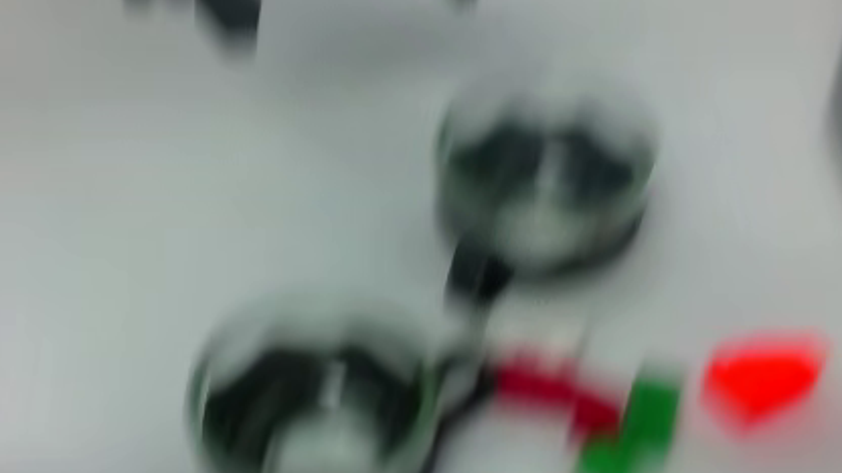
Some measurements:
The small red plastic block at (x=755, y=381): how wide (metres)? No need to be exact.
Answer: 0.04 metres
